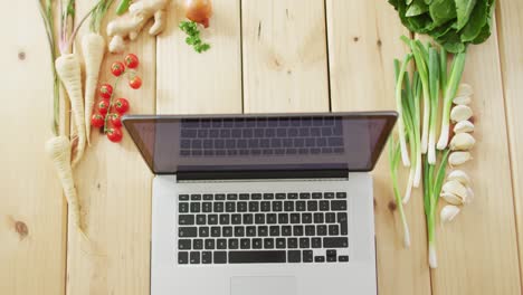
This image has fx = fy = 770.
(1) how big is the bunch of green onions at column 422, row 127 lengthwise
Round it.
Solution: 0.4m
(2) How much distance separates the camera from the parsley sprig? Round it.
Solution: 1.3m
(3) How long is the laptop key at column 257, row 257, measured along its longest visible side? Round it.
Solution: 0.1m
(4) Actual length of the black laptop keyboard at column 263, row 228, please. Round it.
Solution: 0.3m
